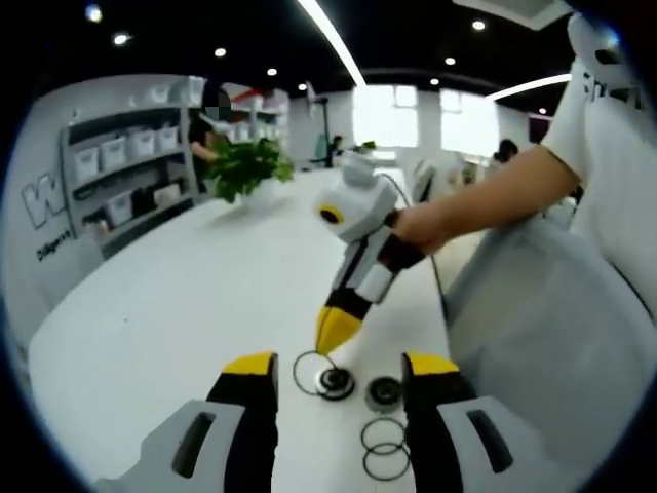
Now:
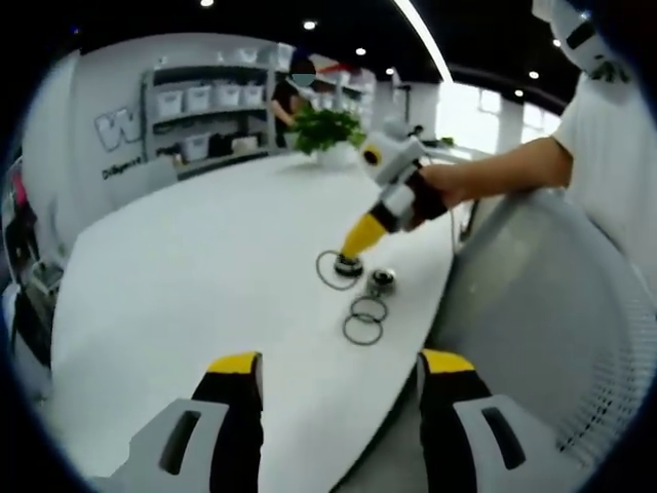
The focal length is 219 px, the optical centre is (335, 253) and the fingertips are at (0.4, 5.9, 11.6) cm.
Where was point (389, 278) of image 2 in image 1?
[395, 392]
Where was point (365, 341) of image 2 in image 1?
[391, 475]
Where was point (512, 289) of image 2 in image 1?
[518, 349]
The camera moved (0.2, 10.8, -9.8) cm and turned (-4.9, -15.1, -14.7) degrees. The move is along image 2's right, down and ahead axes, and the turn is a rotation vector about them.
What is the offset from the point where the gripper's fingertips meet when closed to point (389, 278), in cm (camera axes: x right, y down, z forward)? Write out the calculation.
In image 1: (395, 392)
Lens distortion: too large to triangulate
Estimated depth ≈ 27.7 cm
Right of the camera ≈ 7.0 cm
Down from the camera ≈ 3.3 cm
From the fingertips = (right, down, depth) - fingertips = (7.0, 3.3, 27.7) - (0.4, 5.9, 11.6) = (6.6, -2.6, 16.1) cm
Would the fingertips close on that exact spot? no
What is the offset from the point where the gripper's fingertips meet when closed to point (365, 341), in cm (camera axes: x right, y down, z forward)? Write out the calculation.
In image 1: (391, 475)
Lens distortion: too large to triangulate
Estimated depth ≈ 22.0 cm
Right of the camera ≈ 3.3 cm
Down from the camera ≈ 9.4 cm
From the fingertips = (right, down, depth) - fingertips = (3.3, 9.4, 22.0) - (0.4, 5.9, 11.6) = (2.9, 3.5, 10.4) cm
Would the fingertips close on that exact spot? no
